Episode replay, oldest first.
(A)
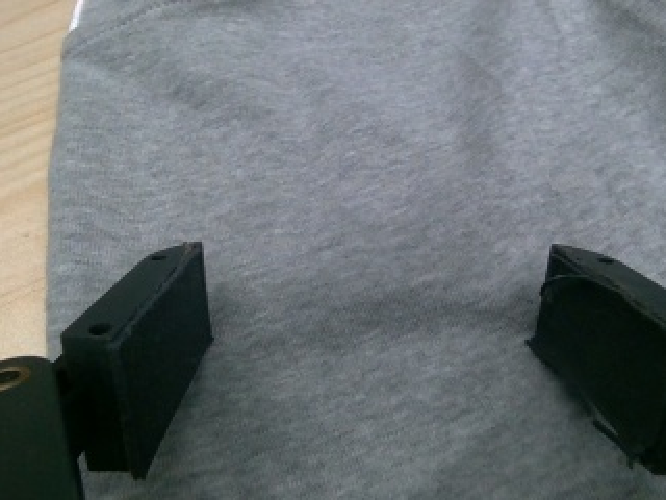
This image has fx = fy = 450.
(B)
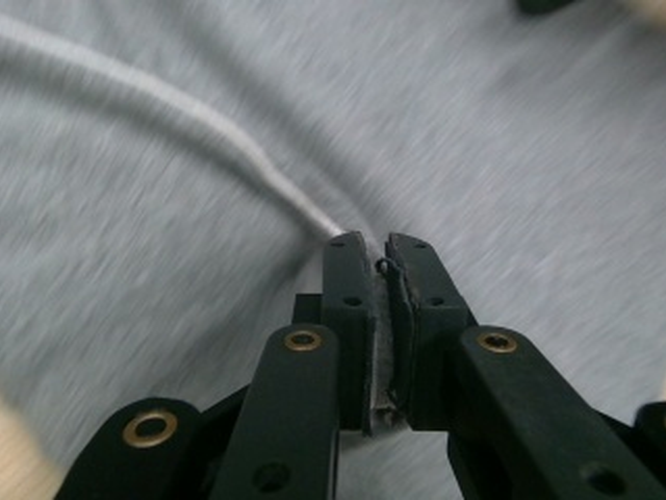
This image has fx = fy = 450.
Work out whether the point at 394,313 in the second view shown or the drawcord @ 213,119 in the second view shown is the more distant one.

Probably the drawcord @ 213,119 in the second view shown.

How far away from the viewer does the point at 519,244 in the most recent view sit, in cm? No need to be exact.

About 18 cm from the camera.

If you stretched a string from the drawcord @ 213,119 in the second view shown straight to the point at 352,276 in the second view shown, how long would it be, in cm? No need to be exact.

The distance is about 10 cm.

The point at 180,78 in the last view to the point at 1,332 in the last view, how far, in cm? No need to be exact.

10 cm

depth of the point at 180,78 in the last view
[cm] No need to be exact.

About 17 cm.

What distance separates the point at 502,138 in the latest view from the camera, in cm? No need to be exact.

Somewhere near 20 cm.

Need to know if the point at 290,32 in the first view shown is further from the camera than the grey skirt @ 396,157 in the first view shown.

yes

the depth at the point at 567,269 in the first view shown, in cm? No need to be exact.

Its depth is about 8 cm.

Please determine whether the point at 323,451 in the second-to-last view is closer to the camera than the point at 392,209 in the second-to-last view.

yes

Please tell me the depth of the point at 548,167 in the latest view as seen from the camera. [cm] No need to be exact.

Its depth is about 20 cm.

